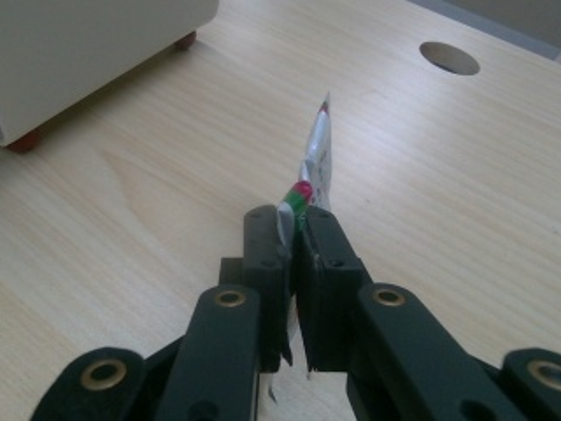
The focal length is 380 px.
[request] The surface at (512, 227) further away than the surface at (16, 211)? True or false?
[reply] True.
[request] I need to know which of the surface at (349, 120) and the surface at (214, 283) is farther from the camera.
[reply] surface at (349, 120)
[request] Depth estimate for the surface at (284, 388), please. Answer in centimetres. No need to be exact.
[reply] 13
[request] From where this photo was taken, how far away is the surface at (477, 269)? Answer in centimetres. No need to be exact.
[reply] 18
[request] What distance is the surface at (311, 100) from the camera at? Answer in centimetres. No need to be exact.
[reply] 23
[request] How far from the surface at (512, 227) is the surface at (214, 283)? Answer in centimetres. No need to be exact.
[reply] 15
